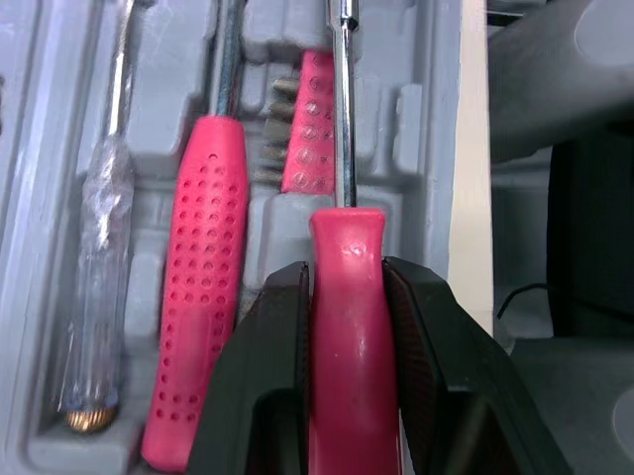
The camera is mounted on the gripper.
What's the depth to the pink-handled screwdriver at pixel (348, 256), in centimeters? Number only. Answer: 8.8
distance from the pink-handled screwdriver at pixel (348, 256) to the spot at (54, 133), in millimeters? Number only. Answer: 96
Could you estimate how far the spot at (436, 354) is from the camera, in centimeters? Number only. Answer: 6.1
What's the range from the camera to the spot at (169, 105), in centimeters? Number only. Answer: 12.1
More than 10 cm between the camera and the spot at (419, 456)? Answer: no
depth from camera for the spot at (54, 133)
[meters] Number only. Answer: 0.115
